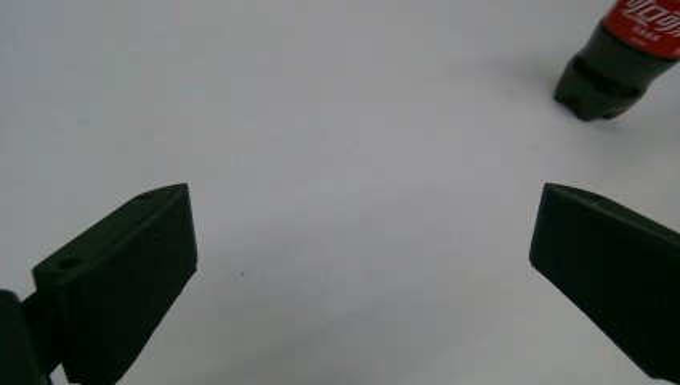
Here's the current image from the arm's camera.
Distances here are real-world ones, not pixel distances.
line length point (244, 207) to point (470, 89): 9 inches
3D dist point (226, 231) to point (18, 135): 5 inches
estimated depth of point (103, 117): 9 inches
front-most of point (84, 79), point (18, 135): point (18, 135)
lens-to-point (244, 207) distance: 8 inches
